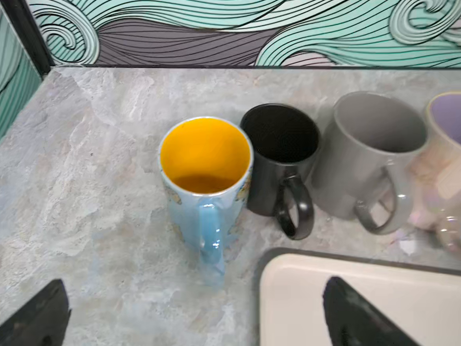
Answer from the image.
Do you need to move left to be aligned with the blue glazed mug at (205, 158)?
No.
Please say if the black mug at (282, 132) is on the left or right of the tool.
right
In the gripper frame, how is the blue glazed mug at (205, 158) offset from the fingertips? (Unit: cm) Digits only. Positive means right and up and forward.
(1.3, -6.5, 19.0)
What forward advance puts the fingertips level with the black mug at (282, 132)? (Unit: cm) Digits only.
21.8
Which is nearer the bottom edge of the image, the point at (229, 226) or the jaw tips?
The jaw tips.
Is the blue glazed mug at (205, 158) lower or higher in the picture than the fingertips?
Higher.
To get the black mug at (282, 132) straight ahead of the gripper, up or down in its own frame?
down
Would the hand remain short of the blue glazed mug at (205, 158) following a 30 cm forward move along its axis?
No.
